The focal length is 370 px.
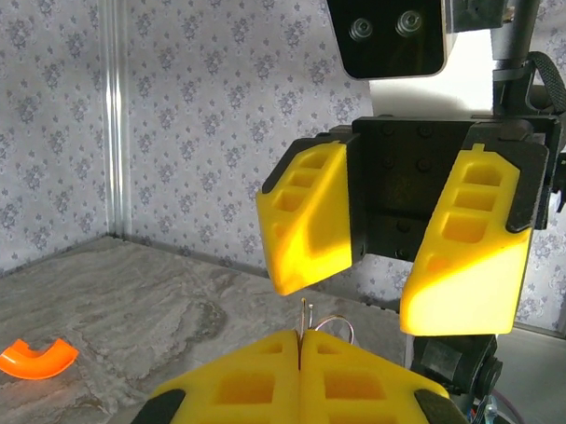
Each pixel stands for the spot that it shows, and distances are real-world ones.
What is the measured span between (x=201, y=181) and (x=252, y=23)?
35.5 cm

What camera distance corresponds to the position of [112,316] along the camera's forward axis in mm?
593

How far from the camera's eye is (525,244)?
0.295 ft

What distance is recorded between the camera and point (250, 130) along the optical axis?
0.791 metres

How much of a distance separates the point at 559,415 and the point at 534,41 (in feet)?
1.854

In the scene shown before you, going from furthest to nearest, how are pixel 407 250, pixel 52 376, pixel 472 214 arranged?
pixel 52 376
pixel 407 250
pixel 472 214

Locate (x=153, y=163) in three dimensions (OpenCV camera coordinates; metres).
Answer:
(-0.313, -0.117, 0.894)

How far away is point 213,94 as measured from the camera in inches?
31.44

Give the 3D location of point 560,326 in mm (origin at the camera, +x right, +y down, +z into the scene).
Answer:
(518, 214, 658)

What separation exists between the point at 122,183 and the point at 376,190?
87.7 cm

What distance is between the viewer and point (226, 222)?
2.842 feet

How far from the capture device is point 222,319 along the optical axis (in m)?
0.616

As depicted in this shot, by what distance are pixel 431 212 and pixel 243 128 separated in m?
0.677

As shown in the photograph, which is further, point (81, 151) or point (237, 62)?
point (81, 151)

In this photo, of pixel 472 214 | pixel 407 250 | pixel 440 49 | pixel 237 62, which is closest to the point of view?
pixel 472 214

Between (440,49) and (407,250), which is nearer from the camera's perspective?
(440,49)

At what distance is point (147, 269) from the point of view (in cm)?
75.3

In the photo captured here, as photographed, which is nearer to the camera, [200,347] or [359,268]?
[200,347]

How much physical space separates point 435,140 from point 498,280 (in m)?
0.071

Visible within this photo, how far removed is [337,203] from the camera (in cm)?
14.4

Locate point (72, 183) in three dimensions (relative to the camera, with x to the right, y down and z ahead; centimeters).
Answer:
(-46.7, -6.4, 81.8)

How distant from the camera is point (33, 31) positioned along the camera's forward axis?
2.235ft

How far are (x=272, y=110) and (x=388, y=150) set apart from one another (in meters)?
0.637
